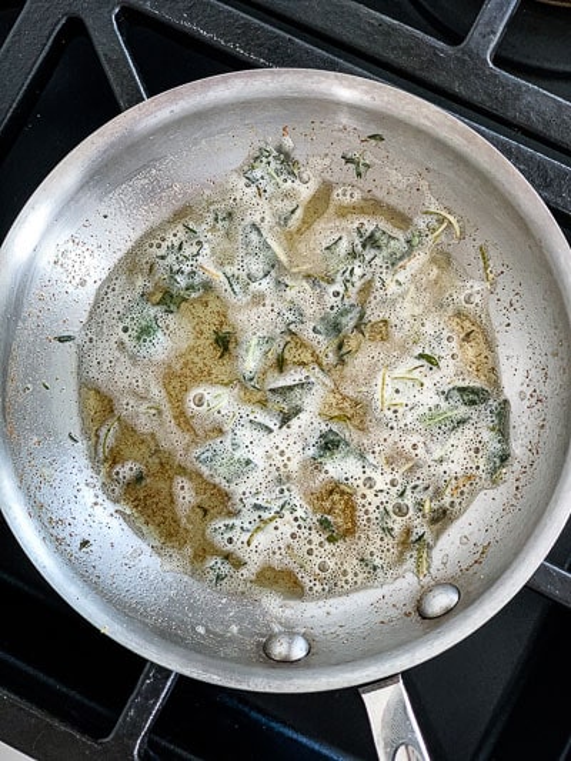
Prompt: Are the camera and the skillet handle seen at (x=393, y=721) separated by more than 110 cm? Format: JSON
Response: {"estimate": false}

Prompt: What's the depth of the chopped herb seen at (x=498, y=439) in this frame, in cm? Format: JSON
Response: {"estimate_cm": 77.1}

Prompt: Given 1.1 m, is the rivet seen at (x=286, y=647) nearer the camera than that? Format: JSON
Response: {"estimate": true}

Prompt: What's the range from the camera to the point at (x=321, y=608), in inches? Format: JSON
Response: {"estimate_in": 30.8}

